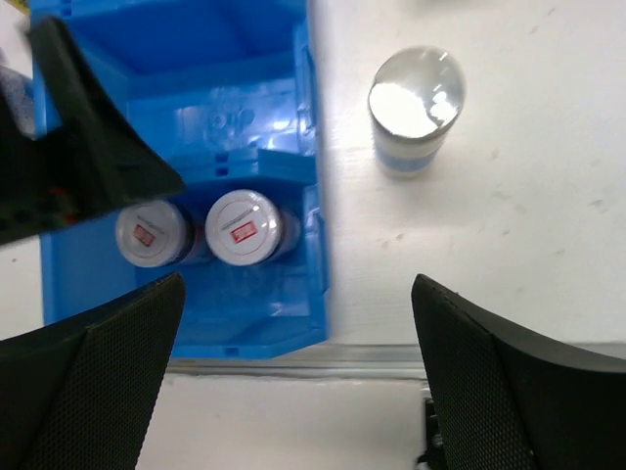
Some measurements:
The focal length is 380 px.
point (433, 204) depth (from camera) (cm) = 37.8
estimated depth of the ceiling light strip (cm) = not visible
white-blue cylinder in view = true
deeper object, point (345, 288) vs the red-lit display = not in this picture
